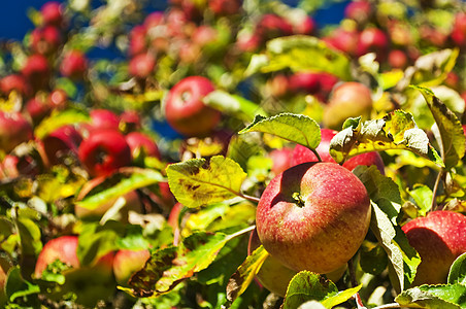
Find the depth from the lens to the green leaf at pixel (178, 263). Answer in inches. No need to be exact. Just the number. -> 21
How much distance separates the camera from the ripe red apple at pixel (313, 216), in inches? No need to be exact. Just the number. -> 19
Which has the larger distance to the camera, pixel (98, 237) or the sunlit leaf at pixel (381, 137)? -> pixel (98, 237)
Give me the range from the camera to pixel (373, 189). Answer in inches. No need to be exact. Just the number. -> 20
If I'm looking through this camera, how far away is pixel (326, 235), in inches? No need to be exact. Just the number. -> 19
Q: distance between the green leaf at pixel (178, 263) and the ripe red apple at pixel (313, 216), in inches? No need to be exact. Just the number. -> 4
